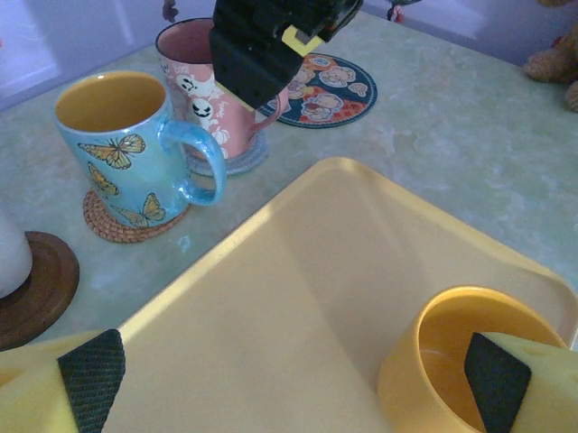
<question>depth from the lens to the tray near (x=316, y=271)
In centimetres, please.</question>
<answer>around 31.5 cm</answer>
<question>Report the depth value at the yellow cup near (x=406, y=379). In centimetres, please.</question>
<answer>around 19.0 cm</answer>
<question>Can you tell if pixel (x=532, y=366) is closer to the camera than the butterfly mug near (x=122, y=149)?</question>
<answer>yes</answer>
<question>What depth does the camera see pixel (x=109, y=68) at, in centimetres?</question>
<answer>around 51.8 cm</answer>
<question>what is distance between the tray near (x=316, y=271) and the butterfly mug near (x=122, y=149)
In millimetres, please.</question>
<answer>around 185 mm</answer>
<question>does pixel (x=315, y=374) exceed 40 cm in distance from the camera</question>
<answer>no</answer>
